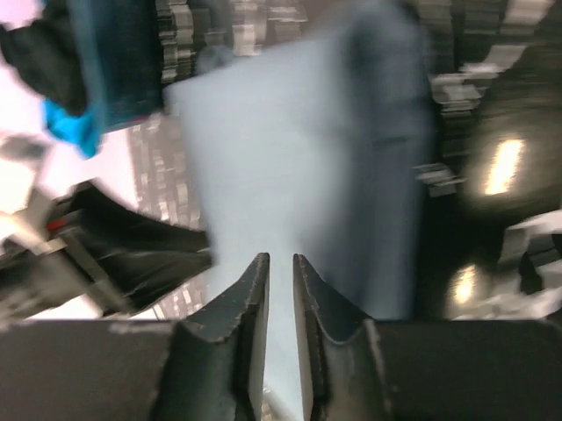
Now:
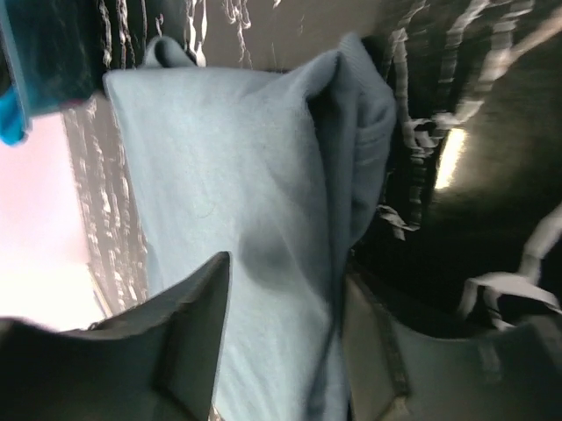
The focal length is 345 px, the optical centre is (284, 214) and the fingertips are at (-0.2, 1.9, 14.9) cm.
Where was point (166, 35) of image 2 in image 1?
[215, 44]
